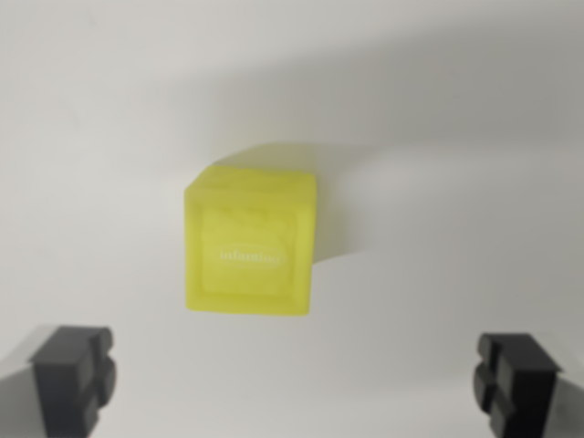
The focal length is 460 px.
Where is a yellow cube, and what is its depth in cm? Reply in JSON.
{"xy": [250, 218], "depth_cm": 19.2}
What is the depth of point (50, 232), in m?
0.250
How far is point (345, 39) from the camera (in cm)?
21.9
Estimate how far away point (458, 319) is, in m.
0.262
